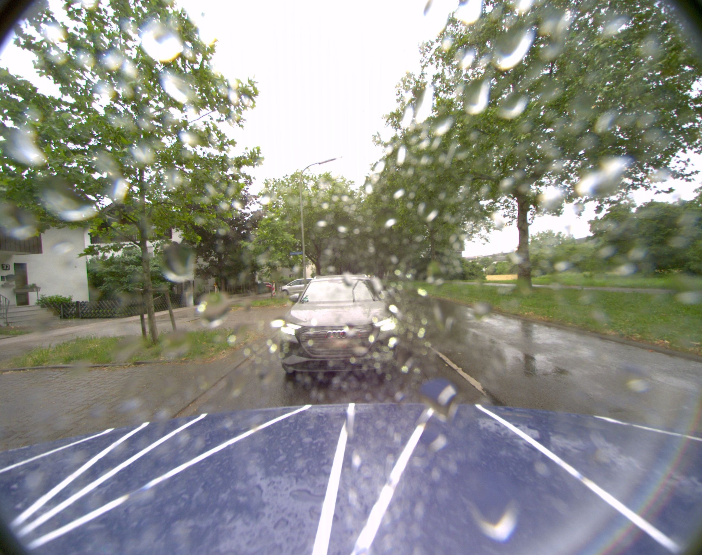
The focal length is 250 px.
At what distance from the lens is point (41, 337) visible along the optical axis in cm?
861

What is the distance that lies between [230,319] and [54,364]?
599 centimetres

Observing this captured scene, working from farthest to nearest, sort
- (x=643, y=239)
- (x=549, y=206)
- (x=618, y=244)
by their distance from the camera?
(x=618, y=244) → (x=643, y=239) → (x=549, y=206)

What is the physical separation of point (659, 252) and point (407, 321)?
25272 mm

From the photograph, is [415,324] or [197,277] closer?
[415,324]

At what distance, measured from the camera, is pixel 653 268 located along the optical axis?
873 inches

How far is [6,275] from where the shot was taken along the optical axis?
1165 cm

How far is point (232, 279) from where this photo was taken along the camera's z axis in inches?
918

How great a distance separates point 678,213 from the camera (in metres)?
19.5

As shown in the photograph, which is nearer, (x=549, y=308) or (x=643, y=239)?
(x=549, y=308)

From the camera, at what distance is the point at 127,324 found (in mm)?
10714

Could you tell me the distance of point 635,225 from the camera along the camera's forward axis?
22.9m

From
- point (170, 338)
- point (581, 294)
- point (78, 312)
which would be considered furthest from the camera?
point (78, 312)

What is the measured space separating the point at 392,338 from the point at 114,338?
358 inches

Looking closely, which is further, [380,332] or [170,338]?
[170,338]

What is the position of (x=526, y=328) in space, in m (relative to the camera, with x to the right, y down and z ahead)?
(5.60, 1.53, 7.91)

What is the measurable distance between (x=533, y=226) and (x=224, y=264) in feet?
71.8

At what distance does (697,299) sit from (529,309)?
4.73m

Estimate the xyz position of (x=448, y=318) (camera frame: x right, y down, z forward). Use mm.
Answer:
(3569, 1428, 9144)

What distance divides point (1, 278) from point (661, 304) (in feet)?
85.3

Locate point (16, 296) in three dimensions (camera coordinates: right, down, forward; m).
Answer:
(-16.28, 0.78, 11.95)

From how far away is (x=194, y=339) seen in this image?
6.57 meters

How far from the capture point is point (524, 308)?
9395 millimetres
